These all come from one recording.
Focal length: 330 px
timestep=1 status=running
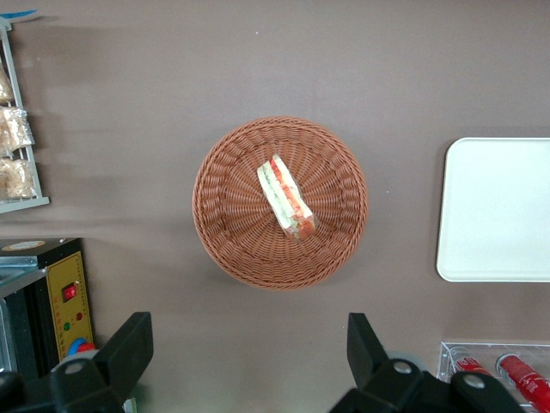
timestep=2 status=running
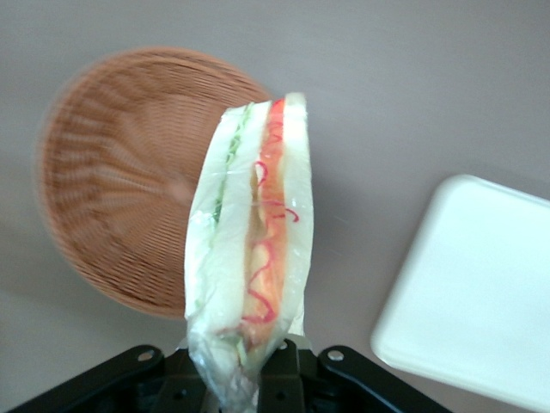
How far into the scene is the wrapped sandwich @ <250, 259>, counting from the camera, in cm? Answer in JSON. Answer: {"result_cm": 11.6}
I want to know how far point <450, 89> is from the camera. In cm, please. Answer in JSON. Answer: {"result_cm": 36.1}
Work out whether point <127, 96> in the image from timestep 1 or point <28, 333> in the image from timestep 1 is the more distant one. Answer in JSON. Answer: {"result": "point <127, 96> in the image from timestep 1"}
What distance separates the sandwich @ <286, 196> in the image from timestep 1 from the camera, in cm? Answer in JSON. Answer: {"result_cm": 51.2}
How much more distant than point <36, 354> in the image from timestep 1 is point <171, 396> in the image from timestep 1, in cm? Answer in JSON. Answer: {"result_cm": 17.1}
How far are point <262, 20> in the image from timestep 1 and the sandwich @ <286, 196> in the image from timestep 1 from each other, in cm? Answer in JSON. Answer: {"result_cm": 30.5}
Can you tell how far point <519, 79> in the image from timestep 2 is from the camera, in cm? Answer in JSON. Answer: {"result_cm": 35.5}
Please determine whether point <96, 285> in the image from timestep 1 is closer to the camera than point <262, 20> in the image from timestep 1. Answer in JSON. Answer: {"result": false}
